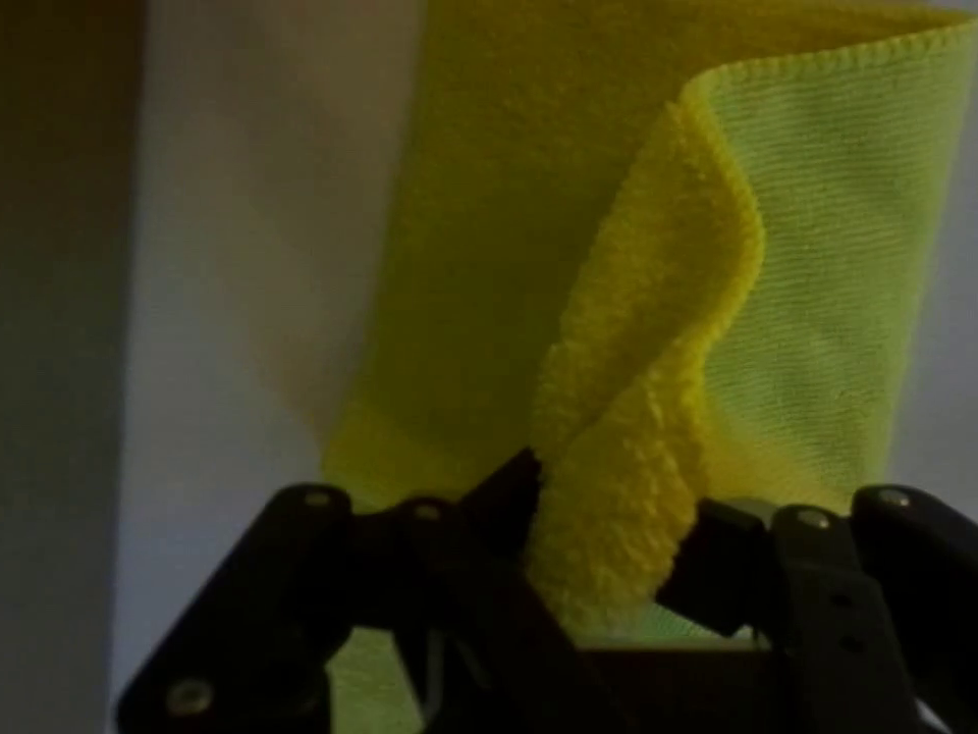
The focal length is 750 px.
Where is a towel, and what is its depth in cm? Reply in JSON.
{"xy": [671, 176], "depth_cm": 14.3}
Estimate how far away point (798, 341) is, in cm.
15.5
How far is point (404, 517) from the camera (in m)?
0.13
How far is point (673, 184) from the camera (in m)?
0.14
